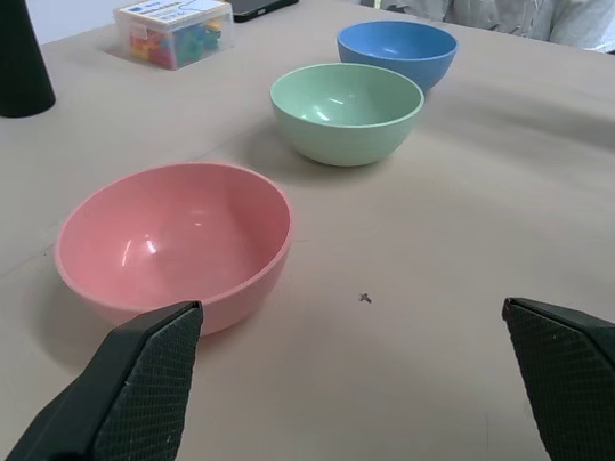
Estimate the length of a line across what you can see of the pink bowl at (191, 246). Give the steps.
Actual size ≈ 13.2 cm
Edge pixels: (60, 230), (285, 259)
Size in pixels = sqrt((285 - 60)^2 + (259 - 230)^2) = 227 px
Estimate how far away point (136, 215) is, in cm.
31.0
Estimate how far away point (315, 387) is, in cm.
24.6
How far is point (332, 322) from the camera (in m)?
0.28
